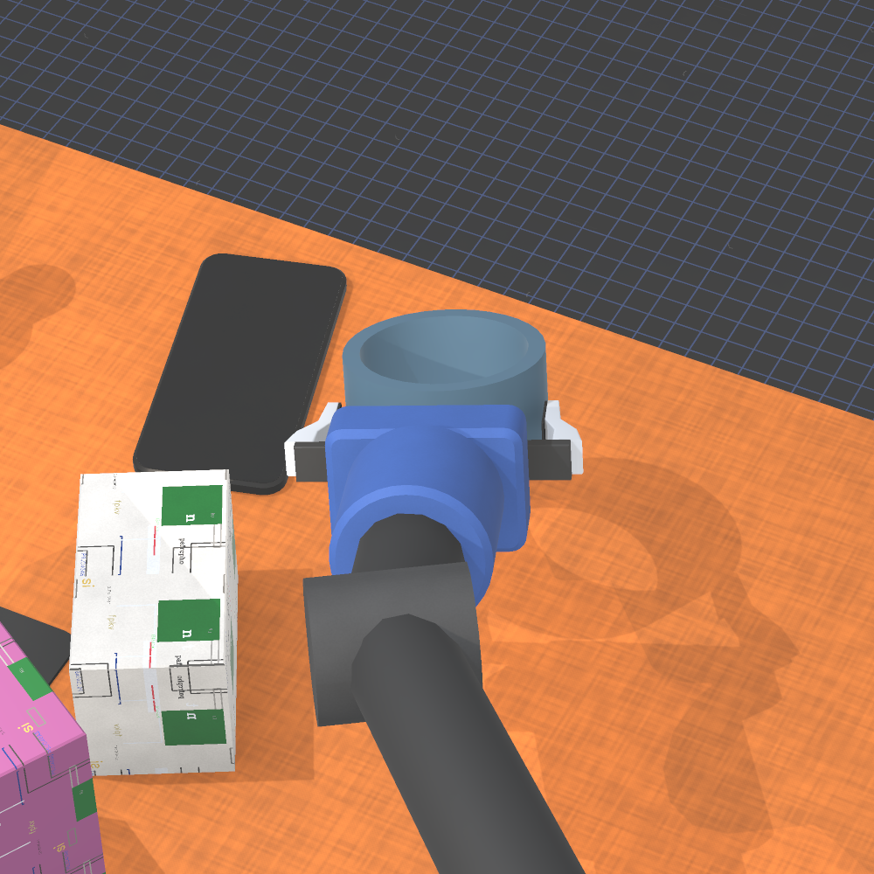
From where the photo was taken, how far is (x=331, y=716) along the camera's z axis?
134.9 centimetres

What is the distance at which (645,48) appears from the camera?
11.022 ft

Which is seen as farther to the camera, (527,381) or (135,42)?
(135,42)

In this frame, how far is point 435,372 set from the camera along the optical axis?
5.289 feet

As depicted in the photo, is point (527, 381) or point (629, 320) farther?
point (629, 320)

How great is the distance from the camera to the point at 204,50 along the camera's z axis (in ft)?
11.052

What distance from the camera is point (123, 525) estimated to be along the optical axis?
1574 mm

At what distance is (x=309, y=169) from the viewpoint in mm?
3245

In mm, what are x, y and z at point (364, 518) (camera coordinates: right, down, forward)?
(-29, 33, 1423)

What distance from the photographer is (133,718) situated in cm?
154.1

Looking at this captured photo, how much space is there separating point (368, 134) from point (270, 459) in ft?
5.290

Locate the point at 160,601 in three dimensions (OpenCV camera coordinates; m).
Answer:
(-0.122, 0.073, 1.542)

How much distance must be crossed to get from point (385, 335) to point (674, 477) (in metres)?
0.183

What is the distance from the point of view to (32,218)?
1830 millimetres

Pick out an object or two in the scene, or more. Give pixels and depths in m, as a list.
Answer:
- box [156, 622]: 1.534 m

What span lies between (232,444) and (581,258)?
1.482 m

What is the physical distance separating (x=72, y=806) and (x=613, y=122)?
202.9cm

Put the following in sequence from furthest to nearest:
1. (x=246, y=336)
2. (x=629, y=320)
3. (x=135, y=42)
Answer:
(x=135, y=42) → (x=629, y=320) → (x=246, y=336)
